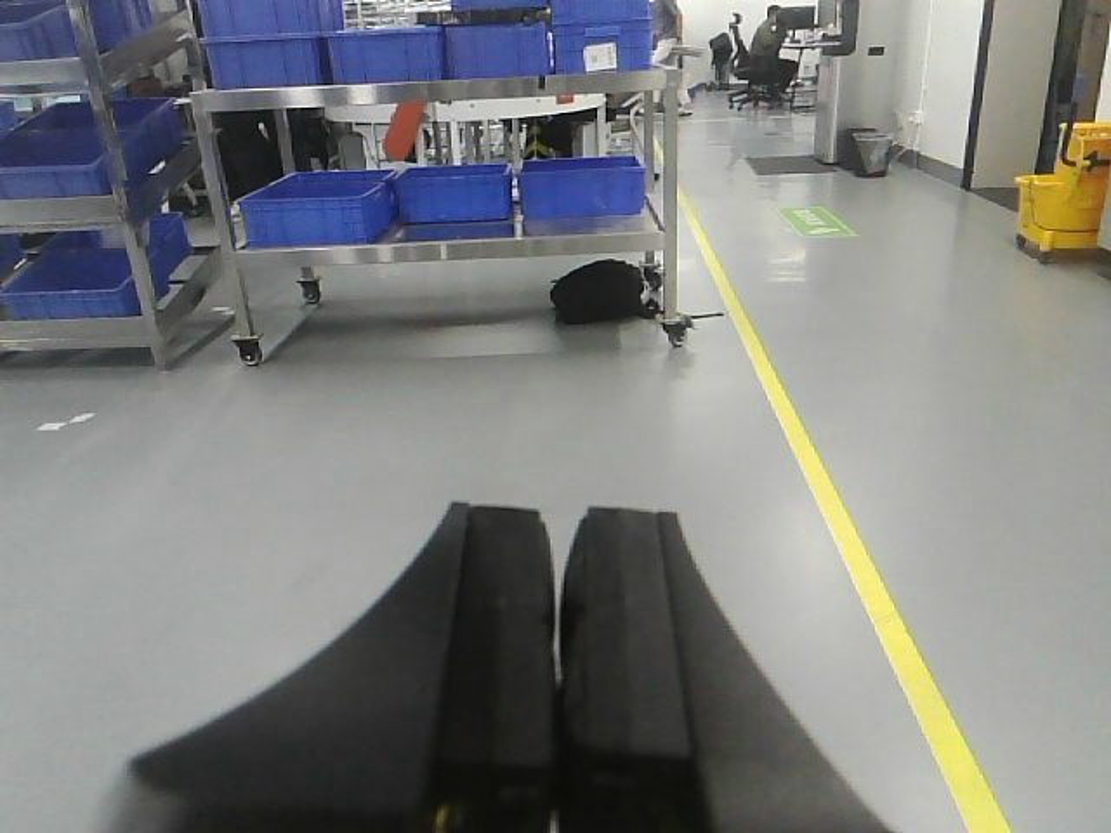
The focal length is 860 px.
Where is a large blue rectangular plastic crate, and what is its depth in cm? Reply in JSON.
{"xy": [322, 207], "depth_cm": 267.0}
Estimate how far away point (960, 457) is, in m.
2.04
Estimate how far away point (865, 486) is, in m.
1.93
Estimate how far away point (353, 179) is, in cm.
313.1
